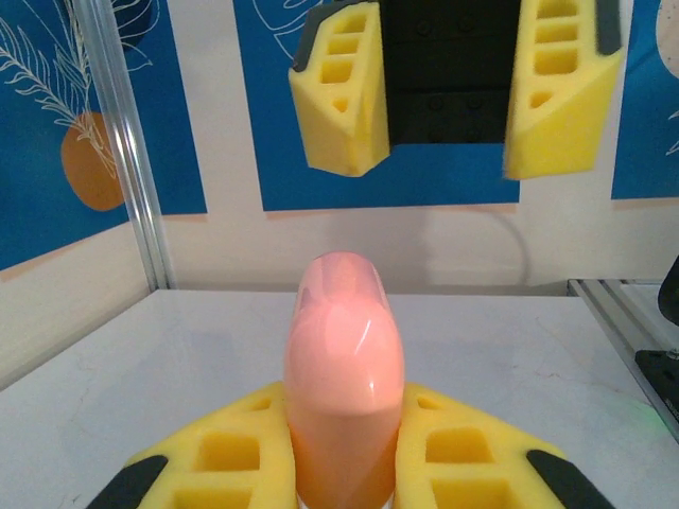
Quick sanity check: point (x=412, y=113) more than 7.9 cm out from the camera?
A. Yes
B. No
A
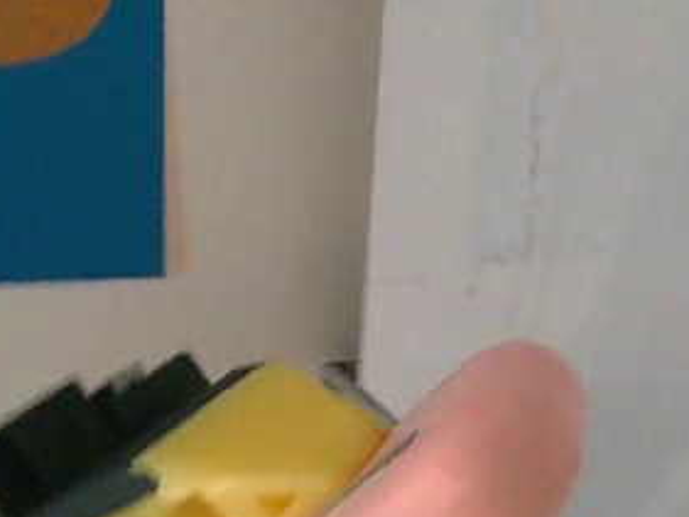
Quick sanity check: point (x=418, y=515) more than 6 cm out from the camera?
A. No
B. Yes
B
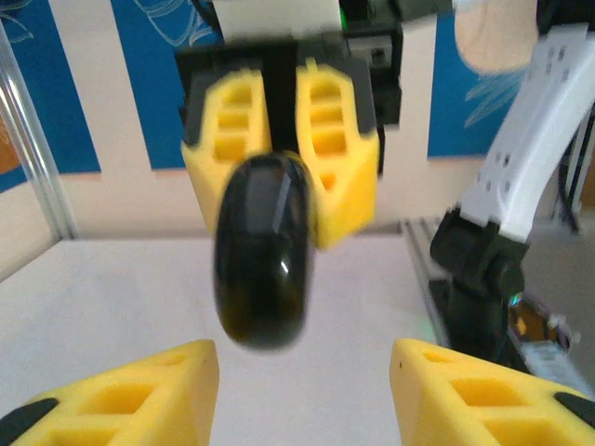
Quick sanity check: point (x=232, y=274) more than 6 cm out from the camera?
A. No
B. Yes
B
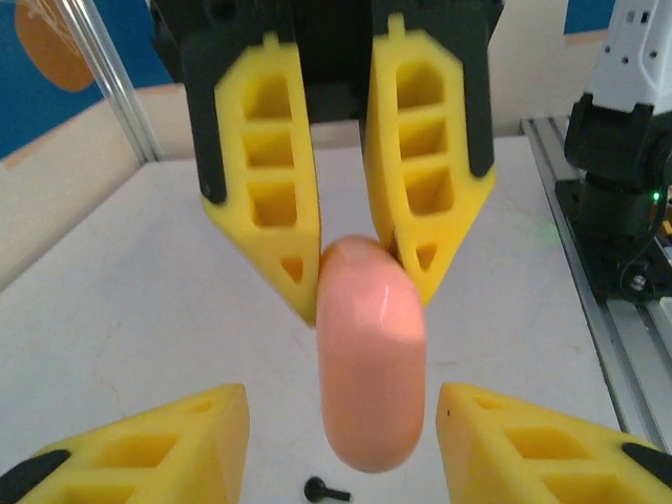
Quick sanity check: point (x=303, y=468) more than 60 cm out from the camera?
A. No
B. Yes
A
